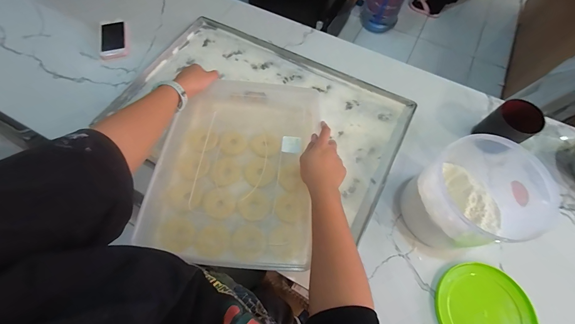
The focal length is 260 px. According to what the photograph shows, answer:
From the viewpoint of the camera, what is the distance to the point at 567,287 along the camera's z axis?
0.469 meters

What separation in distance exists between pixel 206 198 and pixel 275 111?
0.764ft

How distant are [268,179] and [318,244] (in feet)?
0.619

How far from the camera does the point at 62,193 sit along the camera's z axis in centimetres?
26.7

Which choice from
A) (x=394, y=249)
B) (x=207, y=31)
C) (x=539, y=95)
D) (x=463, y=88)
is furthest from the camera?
(x=539, y=95)

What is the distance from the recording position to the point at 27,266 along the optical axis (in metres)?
0.199

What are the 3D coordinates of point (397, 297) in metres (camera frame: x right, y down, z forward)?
(0.192, 0.235, 0.451)

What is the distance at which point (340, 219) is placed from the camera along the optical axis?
37.3 centimetres

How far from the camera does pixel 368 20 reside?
1808 mm

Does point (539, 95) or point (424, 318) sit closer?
point (424, 318)

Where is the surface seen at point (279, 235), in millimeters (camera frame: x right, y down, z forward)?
(-14, 129, 452)

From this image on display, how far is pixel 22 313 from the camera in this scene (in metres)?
0.173

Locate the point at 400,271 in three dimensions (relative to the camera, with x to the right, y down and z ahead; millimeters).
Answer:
(203, 198, 468)

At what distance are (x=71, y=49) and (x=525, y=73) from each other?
2.162m

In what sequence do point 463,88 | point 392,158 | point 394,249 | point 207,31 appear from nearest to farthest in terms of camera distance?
point 394,249, point 392,158, point 463,88, point 207,31

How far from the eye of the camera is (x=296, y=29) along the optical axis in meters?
0.713

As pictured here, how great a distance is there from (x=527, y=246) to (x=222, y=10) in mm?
920

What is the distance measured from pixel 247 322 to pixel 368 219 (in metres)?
0.314

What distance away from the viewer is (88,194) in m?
0.288

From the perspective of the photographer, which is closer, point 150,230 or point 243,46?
point 150,230

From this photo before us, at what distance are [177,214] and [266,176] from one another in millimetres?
177

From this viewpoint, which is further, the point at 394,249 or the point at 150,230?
the point at 394,249

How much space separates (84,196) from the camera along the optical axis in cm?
28.4
